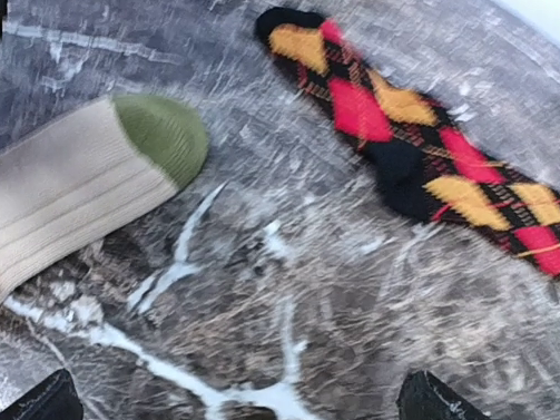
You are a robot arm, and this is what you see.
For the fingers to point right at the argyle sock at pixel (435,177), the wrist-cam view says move up.
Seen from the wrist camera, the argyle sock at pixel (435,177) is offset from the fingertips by 11 cm to the right.
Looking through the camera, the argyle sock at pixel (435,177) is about 19 cm away.
